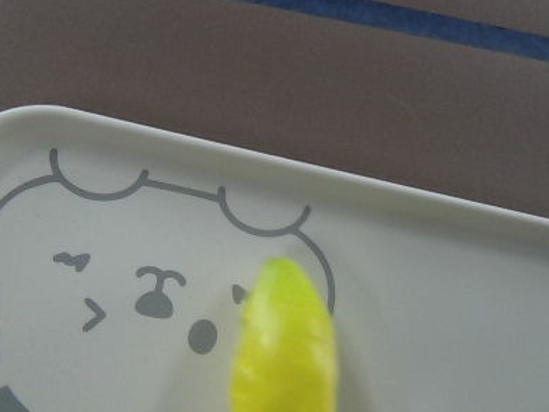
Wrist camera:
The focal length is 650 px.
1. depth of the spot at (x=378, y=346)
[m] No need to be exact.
about 0.21 meters
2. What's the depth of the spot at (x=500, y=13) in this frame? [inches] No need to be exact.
about 9 inches
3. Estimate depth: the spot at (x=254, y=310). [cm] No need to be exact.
about 19 centimeters
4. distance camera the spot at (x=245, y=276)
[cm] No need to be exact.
about 21 centimeters
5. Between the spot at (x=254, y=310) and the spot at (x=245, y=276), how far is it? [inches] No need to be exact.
about 1 inch
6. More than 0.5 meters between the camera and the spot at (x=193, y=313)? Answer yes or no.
no
